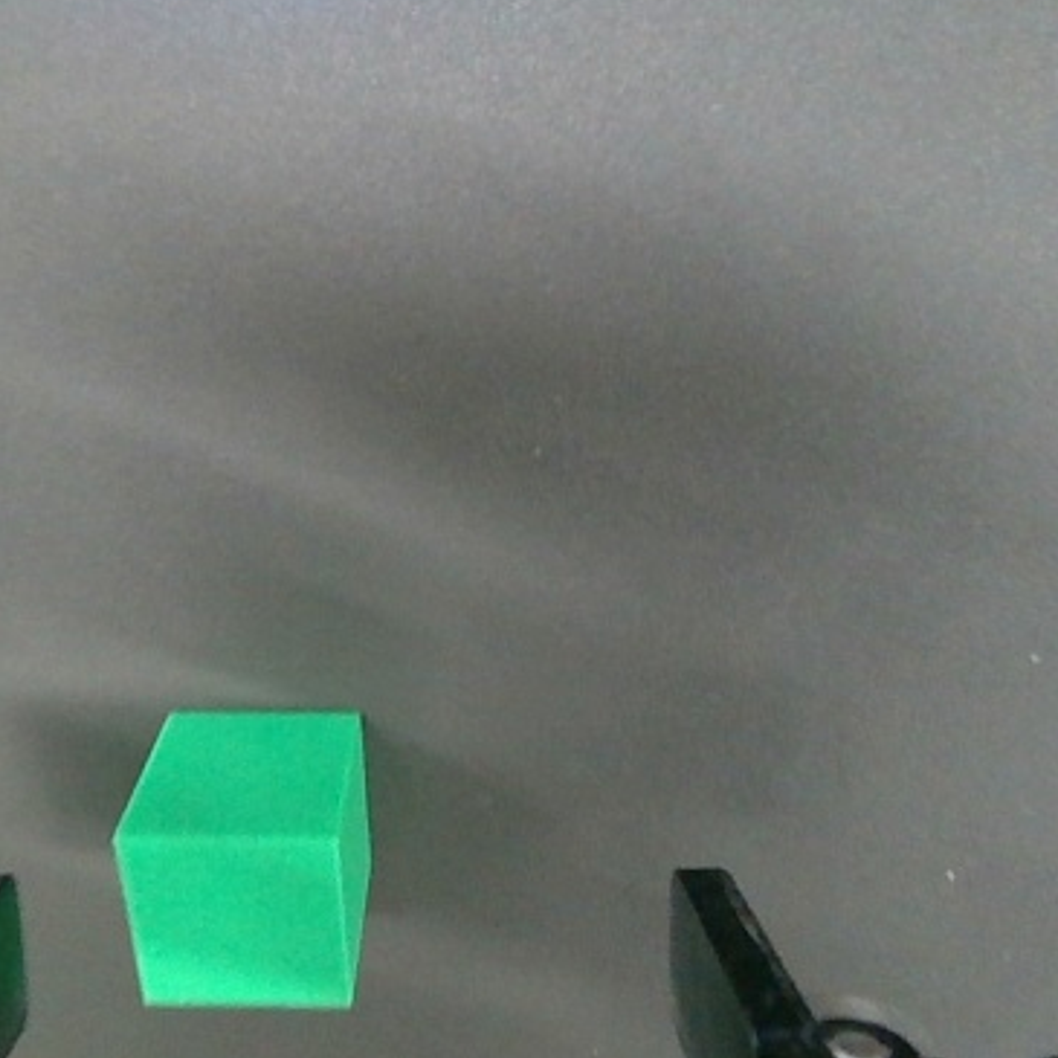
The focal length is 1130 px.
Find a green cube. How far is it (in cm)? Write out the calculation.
Location: (247, 862)
Opposite edges: (242, 711), (242, 1007)
Apparent span = 1007 - 711 = 296 px
Actual span: about 4.8 cm
Distance from the camera = focal length * actual span / apparent span = 1130 * 4.8 / 296 = 18.3 cm
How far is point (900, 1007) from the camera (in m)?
0.21
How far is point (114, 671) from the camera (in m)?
0.20
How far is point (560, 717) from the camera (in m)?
0.20
